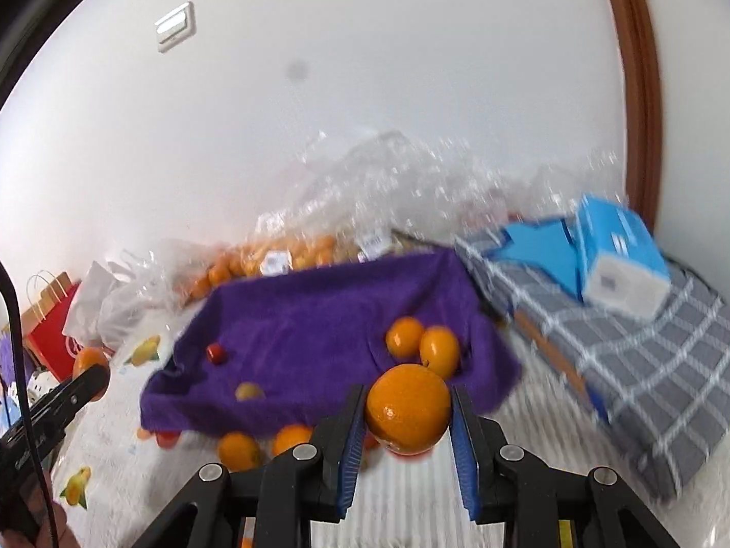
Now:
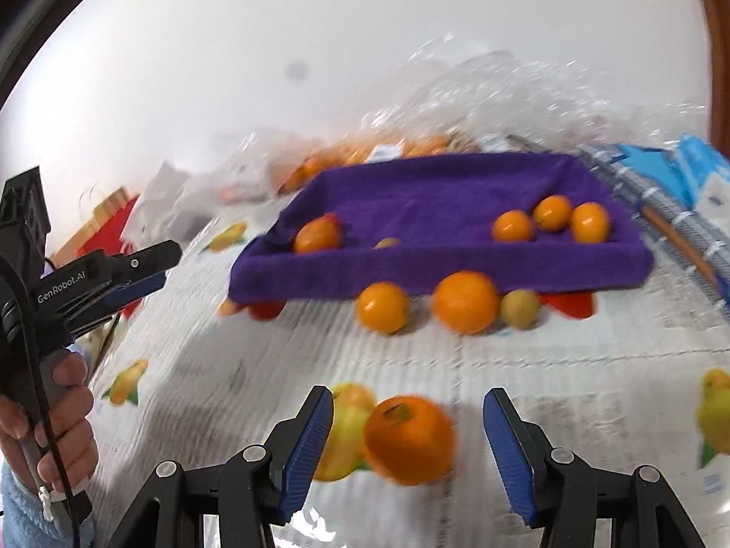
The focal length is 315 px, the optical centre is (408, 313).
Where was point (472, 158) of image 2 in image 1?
[348, 268]
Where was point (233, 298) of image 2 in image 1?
[144, 426]
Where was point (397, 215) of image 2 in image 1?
[273, 341]
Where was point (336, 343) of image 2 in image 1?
hidden
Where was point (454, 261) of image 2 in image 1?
[292, 413]
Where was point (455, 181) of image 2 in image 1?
[332, 294]
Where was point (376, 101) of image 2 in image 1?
[271, 200]
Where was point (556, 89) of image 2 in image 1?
[446, 167]
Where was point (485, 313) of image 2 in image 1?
hidden
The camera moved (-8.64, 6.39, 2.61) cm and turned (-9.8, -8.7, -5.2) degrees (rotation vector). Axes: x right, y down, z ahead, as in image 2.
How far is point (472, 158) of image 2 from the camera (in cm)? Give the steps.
Match in image 1: (348, 268)
Lens distortion: too large to triangulate
Estimated depth ~ 34.0 cm
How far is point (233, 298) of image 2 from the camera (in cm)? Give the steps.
Match in image 1: (144, 426)
Lens distortion: too large to triangulate
Estimated depth ~ 25.8 cm
